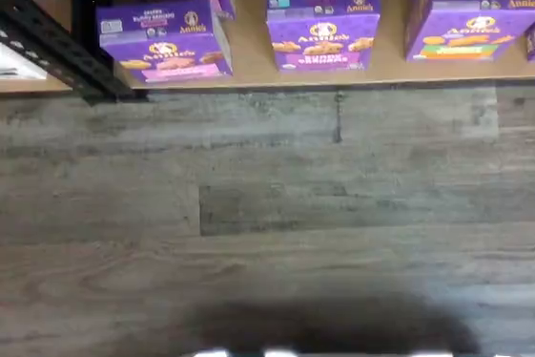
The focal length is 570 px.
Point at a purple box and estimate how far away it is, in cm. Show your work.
Pixel: (322, 25)
Edge pixels: (269, 29), (377, 24)
Apparent size = √((377 − 269)² + (29 − 24)²) = 108 px
Real size ≈ 13.6 cm
Depth = focal length × real size / apparent size = 570 × 13.6 / 108 = 71.8 cm
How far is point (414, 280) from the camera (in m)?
0.94
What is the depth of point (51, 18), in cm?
65.1
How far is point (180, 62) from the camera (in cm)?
79.3
